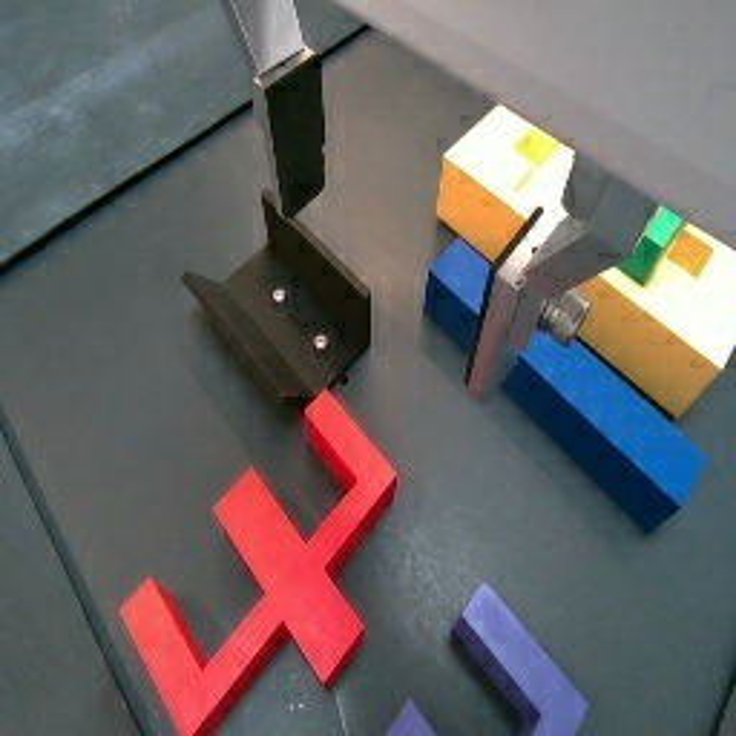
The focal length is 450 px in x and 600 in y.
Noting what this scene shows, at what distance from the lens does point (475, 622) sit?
0.798ft

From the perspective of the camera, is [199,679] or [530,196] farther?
[530,196]

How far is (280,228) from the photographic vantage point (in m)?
0.364

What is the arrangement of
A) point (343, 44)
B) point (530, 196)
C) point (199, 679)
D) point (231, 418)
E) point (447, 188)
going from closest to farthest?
point (199, 679) < point (231, 418) < point (530, 196) < point (447, 188) < point (343, 44)

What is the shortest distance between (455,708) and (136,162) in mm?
450

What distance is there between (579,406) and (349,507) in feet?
0.519

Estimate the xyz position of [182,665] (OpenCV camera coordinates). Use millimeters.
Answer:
(-93, 118, 234)

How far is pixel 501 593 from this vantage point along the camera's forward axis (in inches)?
10.97

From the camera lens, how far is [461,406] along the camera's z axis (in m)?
0.335

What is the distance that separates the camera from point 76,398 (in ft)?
1.101

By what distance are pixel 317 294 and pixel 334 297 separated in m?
0.025

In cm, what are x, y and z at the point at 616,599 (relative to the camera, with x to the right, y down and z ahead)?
(16.0, 10.9, 27.7)

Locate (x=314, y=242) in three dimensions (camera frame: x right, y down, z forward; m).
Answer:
(-0.034, -0.071, 0.339)

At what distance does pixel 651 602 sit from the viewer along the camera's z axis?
0.908 feet

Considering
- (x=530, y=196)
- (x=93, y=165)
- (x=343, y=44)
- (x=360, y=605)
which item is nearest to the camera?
(x=360, y=605)

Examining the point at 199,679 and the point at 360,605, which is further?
the point at 360,605

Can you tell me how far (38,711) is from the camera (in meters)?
0.232

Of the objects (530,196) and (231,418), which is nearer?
(231,418)

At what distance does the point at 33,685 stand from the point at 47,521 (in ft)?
0.278

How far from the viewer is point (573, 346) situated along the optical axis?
12.30 inches

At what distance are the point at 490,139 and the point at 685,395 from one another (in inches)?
8.35

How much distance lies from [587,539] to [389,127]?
13.89 inches

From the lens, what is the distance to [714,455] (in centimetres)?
31.8
